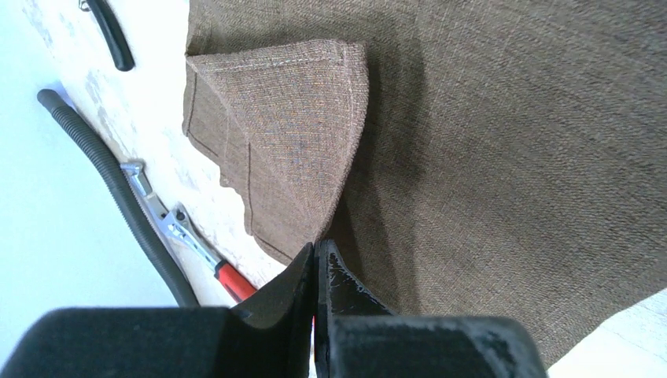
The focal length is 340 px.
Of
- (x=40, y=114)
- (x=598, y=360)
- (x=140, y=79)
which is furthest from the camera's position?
(x=40, y=114)

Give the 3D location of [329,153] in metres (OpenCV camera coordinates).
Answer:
(-0.005, -0.018, 0.163)

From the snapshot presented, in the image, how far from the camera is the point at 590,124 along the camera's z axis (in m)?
0.105

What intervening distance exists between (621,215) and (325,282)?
0.319 feet

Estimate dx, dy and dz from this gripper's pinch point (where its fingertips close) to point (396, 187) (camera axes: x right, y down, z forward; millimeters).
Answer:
(36, -28, 20)

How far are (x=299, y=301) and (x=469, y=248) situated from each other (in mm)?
100

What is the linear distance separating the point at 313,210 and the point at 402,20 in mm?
104

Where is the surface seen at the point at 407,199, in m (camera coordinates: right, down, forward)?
(0.034, 0.004, 0.168)

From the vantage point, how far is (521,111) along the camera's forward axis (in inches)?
4.65

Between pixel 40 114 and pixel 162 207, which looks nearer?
pixel 162 207

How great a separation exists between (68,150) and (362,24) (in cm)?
49.5

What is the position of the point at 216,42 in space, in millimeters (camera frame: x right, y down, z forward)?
(-67, -82, 185)

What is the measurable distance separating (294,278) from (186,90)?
0.212 meters

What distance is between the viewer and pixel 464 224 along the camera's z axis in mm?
155

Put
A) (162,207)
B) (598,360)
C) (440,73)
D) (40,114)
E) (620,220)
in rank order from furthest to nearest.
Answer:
(40,114)
(162,207)
(598,360)
(440,73)
(620,220)

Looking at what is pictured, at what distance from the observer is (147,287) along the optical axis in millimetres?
572

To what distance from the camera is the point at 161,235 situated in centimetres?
45.5

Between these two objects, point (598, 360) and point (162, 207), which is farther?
point (162, 207)

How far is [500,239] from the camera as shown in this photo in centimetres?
14.4

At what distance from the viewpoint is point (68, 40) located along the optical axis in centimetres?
34.7

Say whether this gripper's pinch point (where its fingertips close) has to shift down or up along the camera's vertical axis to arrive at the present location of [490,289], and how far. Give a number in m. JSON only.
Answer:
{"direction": "down", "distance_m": 0.020}

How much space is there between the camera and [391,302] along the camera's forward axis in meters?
0.197

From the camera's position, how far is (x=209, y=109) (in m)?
0.250

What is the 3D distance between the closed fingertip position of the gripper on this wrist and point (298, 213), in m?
0.092

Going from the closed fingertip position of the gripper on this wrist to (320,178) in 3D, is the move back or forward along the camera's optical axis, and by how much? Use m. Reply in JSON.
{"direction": "forward", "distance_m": 0.025}

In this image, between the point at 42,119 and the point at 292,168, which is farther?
the point at 42,119
